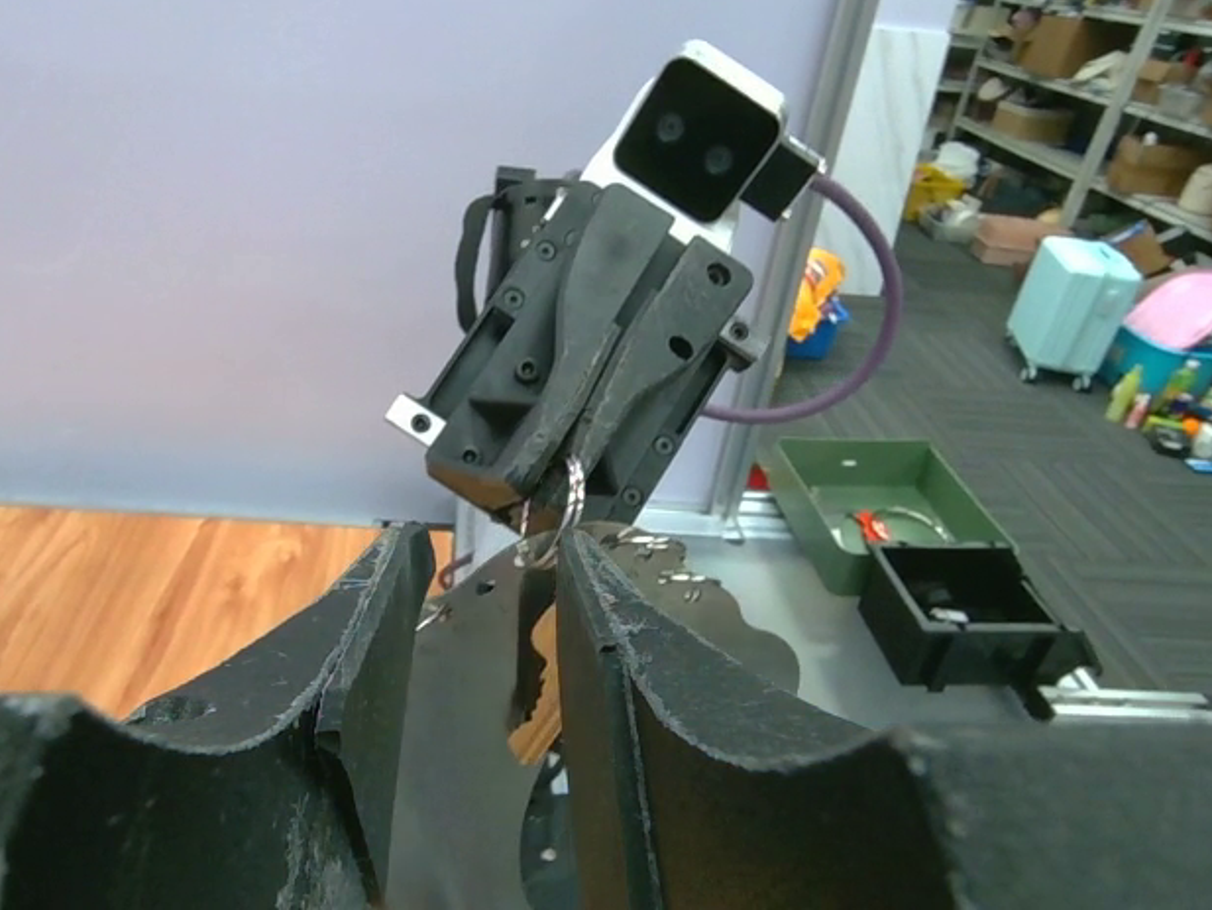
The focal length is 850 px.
- In the real world, how wide is the black box? Give it in centimeters. Use a full sentence.
- The estimated width of the black box is 16.4 centimeters.
